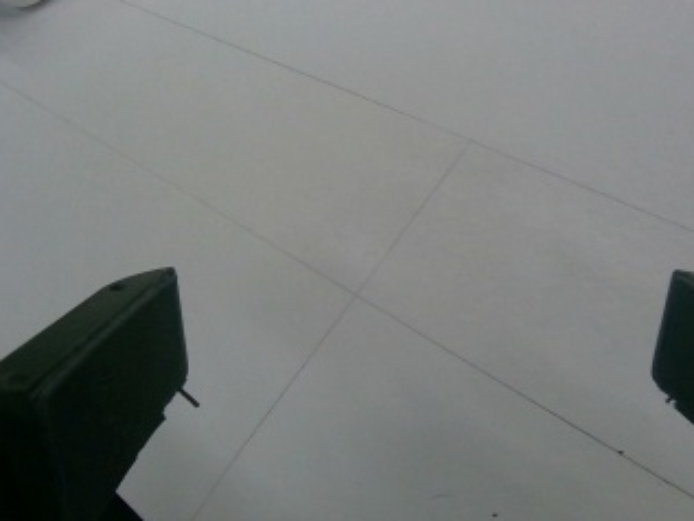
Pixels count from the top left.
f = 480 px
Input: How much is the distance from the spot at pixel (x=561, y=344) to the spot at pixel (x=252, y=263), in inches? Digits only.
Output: 5.2
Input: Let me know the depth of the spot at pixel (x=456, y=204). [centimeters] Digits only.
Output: 20.8
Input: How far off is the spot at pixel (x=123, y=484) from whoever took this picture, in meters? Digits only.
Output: 0.180
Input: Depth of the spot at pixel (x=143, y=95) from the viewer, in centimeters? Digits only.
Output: 28.0
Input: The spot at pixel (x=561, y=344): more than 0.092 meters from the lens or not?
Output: yes
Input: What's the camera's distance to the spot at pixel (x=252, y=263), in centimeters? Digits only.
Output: 21.3
